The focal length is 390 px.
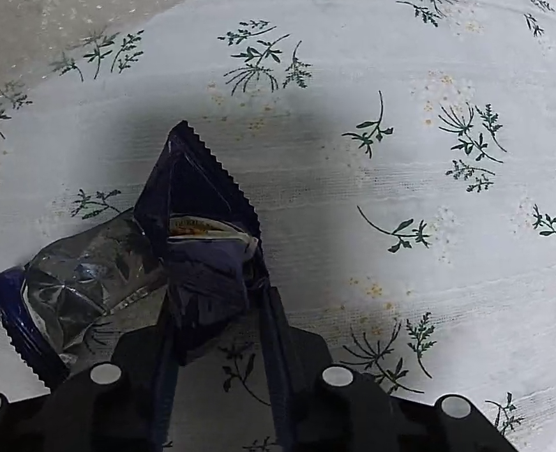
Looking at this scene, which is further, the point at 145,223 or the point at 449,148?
the point at 449,148

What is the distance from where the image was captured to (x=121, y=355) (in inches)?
3.27

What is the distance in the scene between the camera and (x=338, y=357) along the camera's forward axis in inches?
5.14

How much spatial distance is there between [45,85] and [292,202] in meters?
0.122

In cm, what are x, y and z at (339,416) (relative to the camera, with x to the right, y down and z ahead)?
(1.3, 3.8, 7.2)

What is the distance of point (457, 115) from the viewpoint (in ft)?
0.515

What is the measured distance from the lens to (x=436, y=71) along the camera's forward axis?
162 mm

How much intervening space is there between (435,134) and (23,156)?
0.571 ft

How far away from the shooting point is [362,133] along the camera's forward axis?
15.2 centimetres

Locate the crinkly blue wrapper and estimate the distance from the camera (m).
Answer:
(196, 249), 0.102 m

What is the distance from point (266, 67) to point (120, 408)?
0.452 feet

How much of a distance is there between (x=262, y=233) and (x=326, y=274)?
2.7 cm

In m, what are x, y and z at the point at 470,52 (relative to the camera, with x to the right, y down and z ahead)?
(0.099, -0.084, 0.167)

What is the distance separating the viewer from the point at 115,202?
0.448 feet

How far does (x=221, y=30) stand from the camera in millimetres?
159

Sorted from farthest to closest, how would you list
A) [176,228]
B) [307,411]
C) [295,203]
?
[295,203]
[176,228]
[307,411]

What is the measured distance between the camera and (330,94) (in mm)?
155

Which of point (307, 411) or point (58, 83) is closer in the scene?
point (307, 411)
